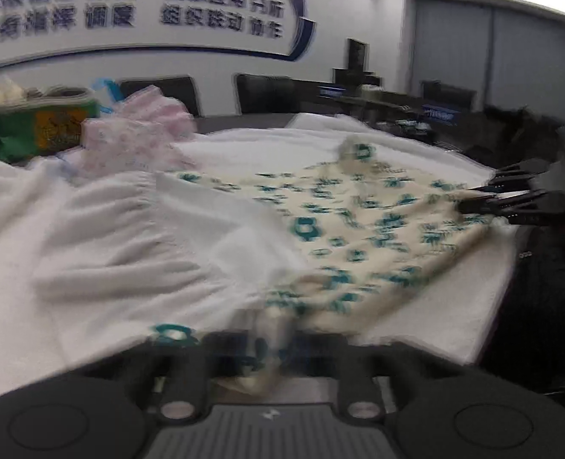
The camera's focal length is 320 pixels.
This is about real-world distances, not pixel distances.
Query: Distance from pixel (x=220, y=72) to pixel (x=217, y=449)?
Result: That's roughly 3020 mm.
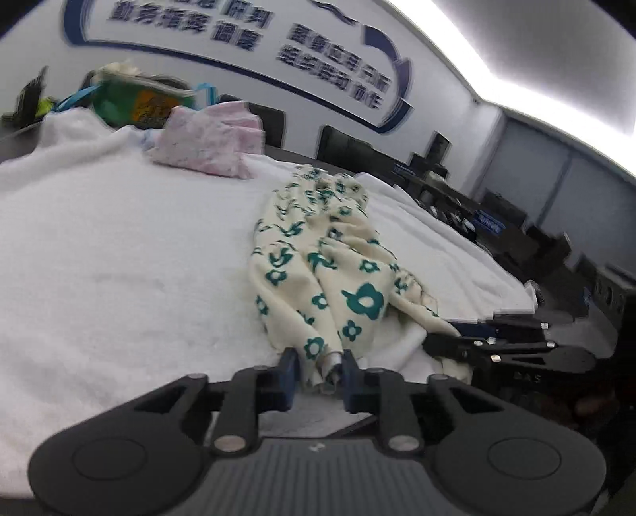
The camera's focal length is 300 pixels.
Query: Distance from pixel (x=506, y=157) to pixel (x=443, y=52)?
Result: That's roughly 1741 mm.
